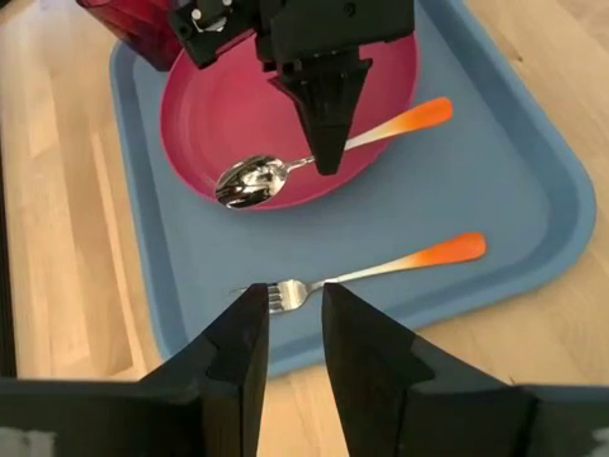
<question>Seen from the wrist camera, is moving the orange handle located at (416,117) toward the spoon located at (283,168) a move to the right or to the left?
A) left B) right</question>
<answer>A) left</answer>
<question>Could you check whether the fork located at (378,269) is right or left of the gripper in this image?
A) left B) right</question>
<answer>B) right</answer>
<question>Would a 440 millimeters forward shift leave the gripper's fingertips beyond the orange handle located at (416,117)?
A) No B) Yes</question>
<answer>B) Yes</answer>
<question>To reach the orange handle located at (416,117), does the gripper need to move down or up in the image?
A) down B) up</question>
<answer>B) up</answer>
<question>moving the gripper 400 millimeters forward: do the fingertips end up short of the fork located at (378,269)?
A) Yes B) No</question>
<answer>B) No</answer>
